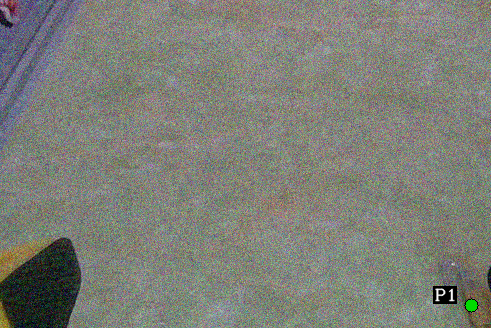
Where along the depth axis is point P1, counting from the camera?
32.5cm
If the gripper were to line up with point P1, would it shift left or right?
right
